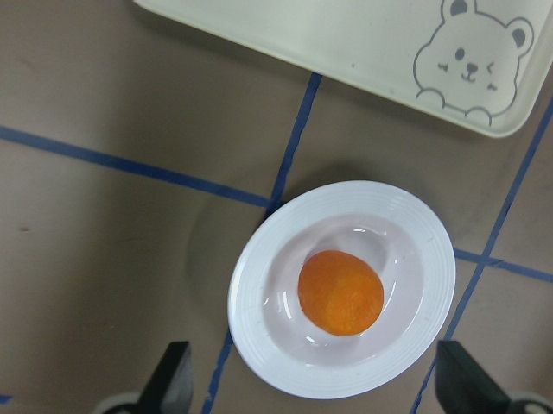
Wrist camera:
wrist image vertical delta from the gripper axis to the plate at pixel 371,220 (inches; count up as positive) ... 0.9
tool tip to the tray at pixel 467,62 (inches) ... 12.7
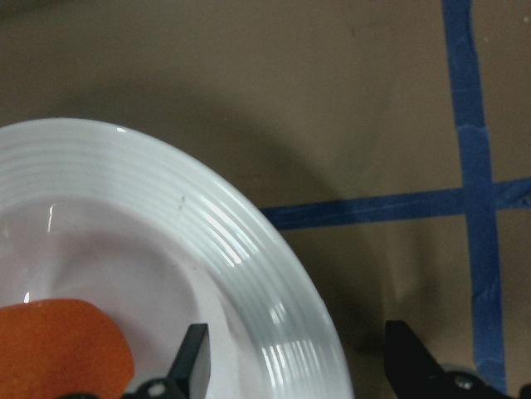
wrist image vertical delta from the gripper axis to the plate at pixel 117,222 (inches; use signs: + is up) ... 1.9
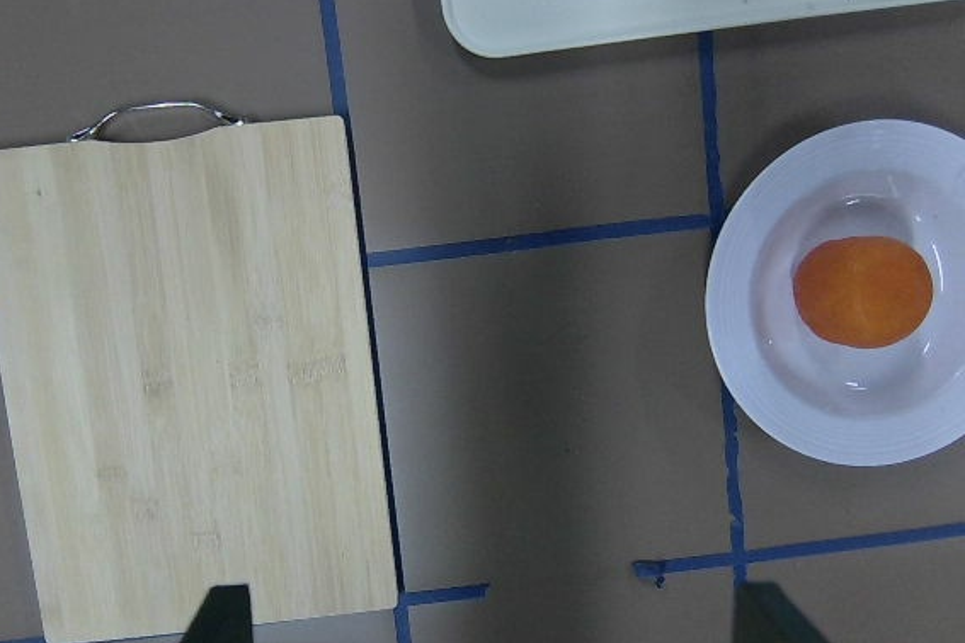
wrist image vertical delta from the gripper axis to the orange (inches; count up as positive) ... 1.6
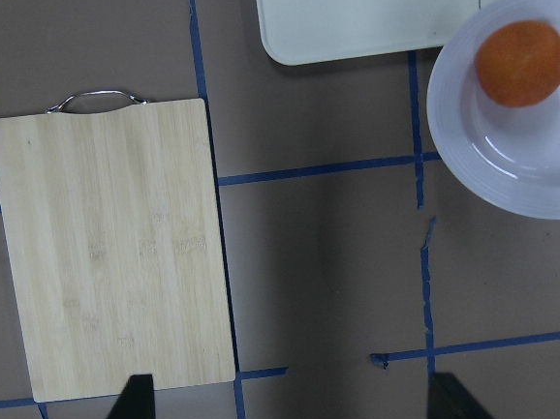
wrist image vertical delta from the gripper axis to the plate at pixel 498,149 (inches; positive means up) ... 3.8
